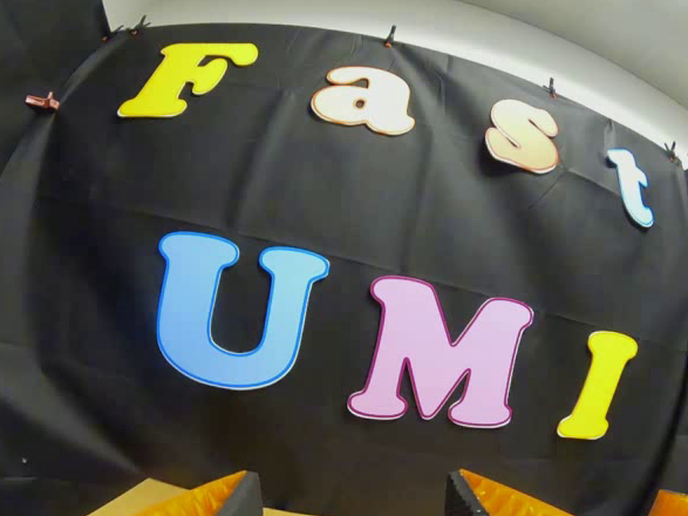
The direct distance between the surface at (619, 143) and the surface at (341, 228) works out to 35 inches.
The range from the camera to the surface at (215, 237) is 29 inches.
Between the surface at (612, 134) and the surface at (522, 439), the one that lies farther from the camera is the surface at (612, 134).
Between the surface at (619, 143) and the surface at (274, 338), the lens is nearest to the surface at (274, 338).
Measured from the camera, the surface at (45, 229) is 28 inches away.
